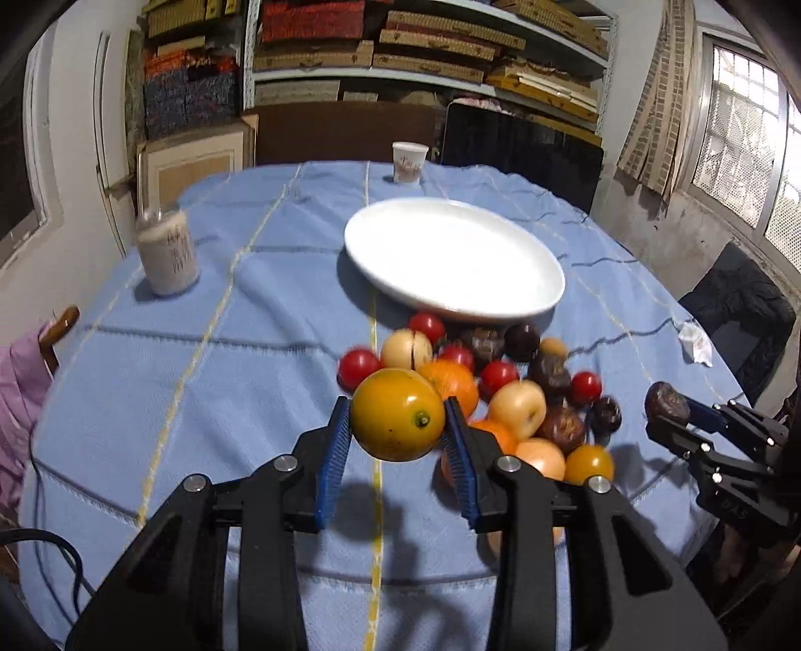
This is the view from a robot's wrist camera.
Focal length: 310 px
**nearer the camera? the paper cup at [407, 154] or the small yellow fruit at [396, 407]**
small yellow fruit

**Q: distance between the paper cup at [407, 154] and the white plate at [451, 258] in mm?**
311

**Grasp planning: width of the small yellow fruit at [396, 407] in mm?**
33

